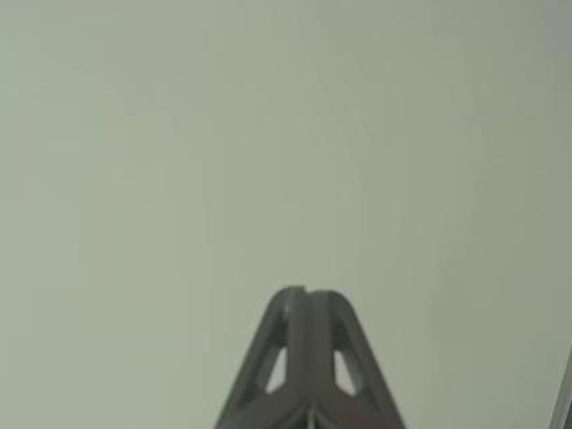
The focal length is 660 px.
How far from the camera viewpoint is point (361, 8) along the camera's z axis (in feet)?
2.016

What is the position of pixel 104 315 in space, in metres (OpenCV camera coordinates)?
(-0.200, 0.112, 0.722)

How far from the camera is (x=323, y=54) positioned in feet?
2.064

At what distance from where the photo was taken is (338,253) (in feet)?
2.356

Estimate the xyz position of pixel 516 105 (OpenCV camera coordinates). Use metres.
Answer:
(0.230, -0.108, 0.663)

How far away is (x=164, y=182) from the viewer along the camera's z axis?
2.192 ft

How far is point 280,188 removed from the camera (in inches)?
26.83

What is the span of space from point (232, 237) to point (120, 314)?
0.153m

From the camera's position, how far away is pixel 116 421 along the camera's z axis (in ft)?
2.564

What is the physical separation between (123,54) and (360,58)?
220mm

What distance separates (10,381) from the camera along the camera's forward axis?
742 millimetres

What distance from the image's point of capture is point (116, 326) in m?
0.727

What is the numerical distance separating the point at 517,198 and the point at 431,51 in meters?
0.190

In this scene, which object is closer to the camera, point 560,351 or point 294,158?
point 294,158

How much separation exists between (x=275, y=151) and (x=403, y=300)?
0.233 metres

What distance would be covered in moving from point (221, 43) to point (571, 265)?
0.459 metres

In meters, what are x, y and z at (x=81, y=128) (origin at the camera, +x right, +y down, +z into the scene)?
(-0.196, -0.082, 0.637)

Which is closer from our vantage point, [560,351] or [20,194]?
[20,194]

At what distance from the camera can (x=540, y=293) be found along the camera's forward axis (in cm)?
76.1

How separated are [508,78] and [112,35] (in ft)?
1.239
